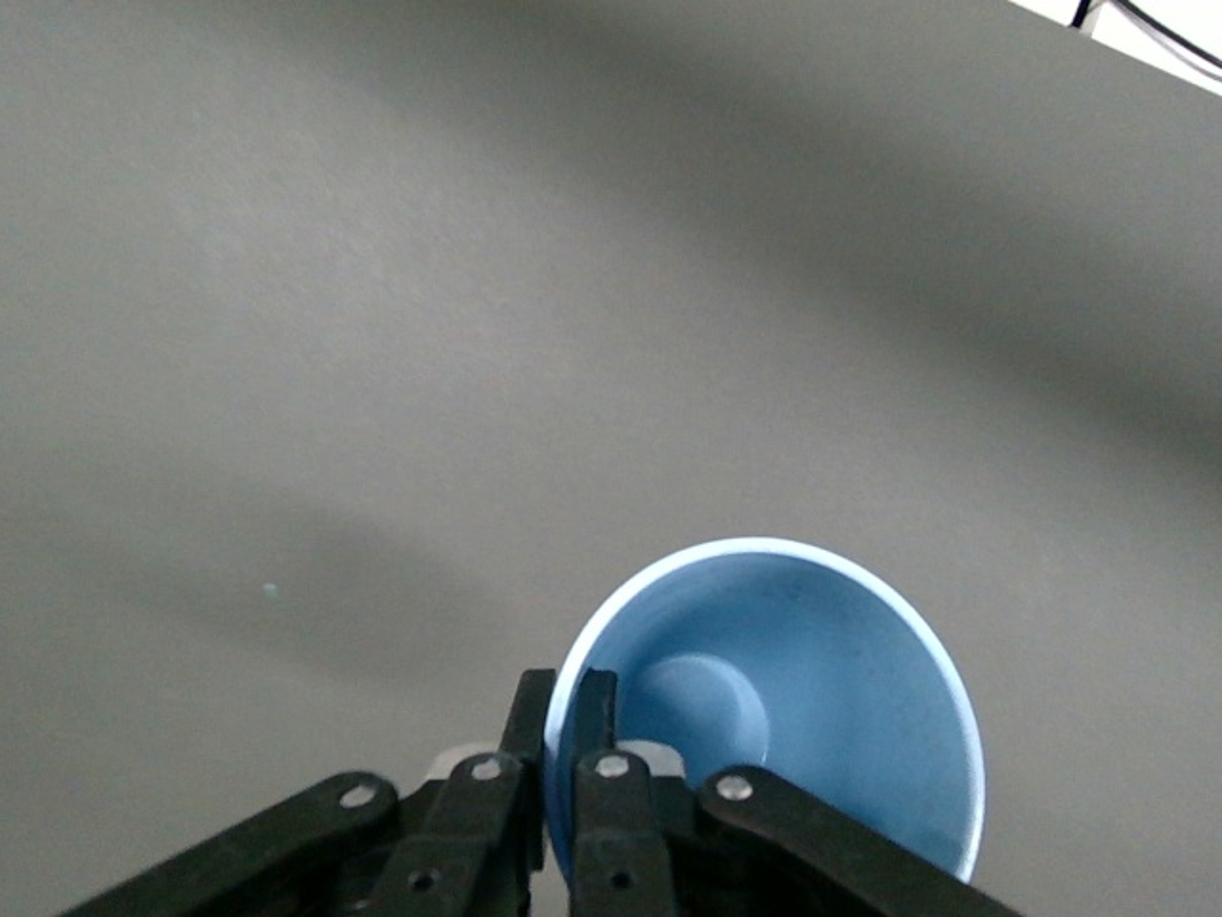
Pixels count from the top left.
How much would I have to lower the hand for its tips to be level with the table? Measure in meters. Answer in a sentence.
I'd estimate 0.241 m.
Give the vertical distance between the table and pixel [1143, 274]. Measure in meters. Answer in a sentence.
Its height is 0.000 m.
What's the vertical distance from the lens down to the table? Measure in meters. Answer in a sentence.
The camera is at 0.407 m.
